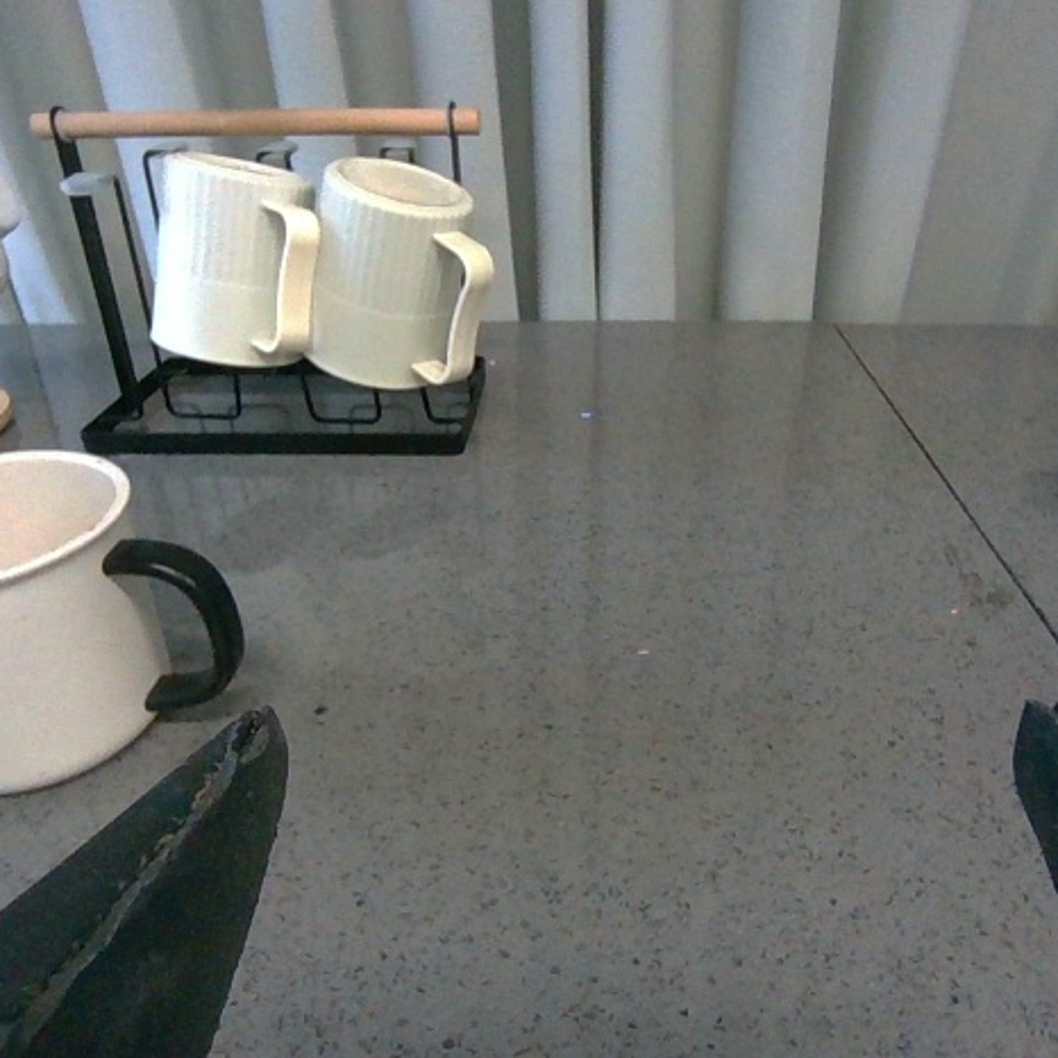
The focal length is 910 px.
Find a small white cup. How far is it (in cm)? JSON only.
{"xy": [239, 228], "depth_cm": 45.2}
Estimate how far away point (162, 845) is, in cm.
7.7
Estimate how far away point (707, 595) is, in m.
0.397
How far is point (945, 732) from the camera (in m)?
0.322
